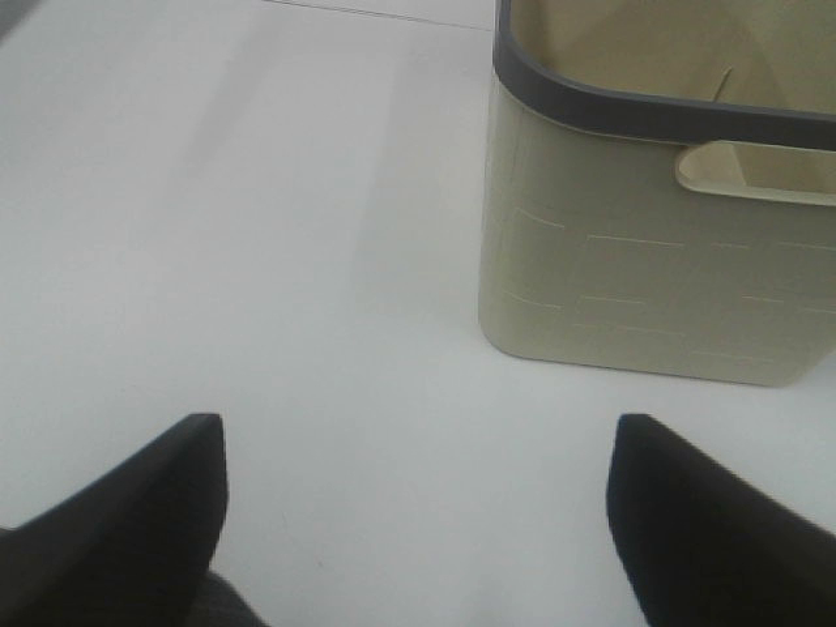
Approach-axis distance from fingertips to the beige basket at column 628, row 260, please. Roughly 211 millimeters.
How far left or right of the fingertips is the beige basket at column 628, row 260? Probably 111 millimeters right.
